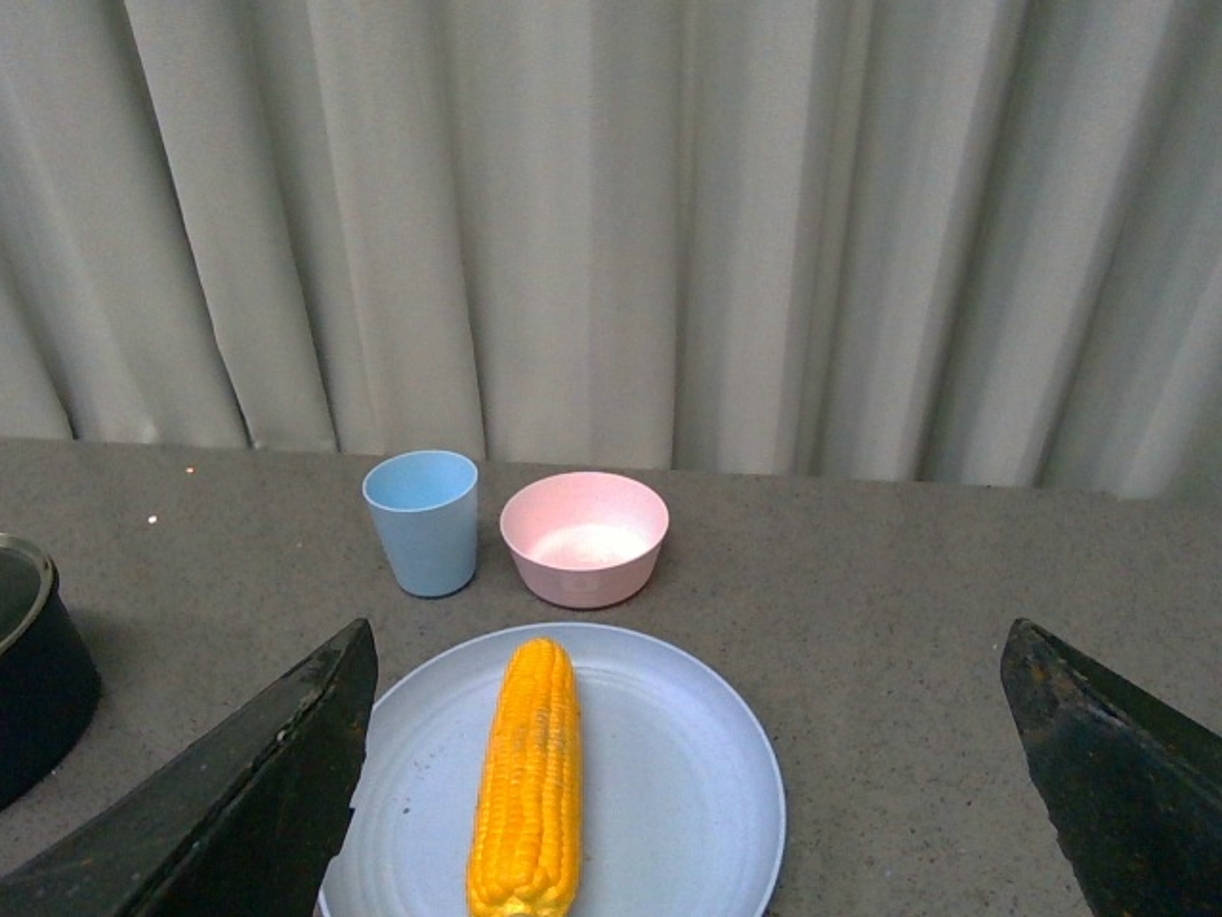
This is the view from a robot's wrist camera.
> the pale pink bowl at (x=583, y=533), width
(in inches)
I'd put it at 4.4 inches.
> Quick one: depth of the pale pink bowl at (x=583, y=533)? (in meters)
It's about 0.588 meters away.
